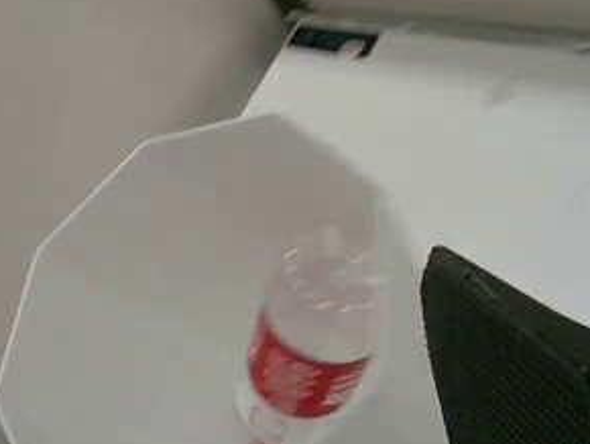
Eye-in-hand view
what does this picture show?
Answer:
a clear plastic bottle with a red label sits in a white many-sided container, next to a white surface, with a black gripper finger at the right edge.
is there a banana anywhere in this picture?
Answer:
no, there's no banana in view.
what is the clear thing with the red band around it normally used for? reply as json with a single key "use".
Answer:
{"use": "holding drinks"}
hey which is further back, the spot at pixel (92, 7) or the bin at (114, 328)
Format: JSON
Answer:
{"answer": "spot at pixel (92, 7)"}
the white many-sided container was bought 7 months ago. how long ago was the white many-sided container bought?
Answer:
it was bought 7 months ago.
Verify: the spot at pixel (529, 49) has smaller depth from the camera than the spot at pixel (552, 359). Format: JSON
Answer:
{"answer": false}
